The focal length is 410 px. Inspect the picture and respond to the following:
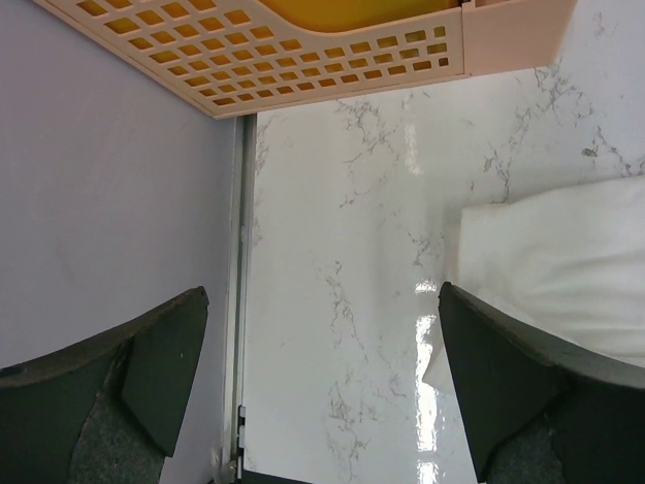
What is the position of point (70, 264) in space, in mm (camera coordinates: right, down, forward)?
(-175, 16, 280)

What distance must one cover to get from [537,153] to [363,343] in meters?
0.210

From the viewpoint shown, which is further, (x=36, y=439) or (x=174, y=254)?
(x=174, y=254)

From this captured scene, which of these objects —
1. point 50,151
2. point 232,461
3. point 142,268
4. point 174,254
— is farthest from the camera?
point 232,461

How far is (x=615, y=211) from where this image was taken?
11.37 inches

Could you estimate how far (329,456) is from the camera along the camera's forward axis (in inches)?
13.77

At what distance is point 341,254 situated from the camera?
1.199ft

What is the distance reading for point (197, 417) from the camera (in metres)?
0.401

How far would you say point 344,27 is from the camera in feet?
0.946

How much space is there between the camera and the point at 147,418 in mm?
99

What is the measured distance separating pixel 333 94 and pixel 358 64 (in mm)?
52

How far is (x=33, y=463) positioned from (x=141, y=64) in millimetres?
333

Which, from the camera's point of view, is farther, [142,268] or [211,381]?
[211,381]

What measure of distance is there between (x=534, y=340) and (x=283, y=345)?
30.6cm

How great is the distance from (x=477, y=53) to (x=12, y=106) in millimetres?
320

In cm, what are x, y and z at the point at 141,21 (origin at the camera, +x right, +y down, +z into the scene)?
(-12.3, -15.0, 27.4)

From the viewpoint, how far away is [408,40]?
297mm

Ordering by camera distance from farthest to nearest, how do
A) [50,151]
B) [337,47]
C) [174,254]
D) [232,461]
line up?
[232,461] > [174,254] > [337,47] > [50,151]

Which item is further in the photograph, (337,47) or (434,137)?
(434,137)

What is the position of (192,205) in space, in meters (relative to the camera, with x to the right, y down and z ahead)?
(-0.128, -0.036, 0.400)

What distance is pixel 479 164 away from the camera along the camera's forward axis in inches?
13.07

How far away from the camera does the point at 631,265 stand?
0.944ft

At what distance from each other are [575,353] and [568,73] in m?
0.315
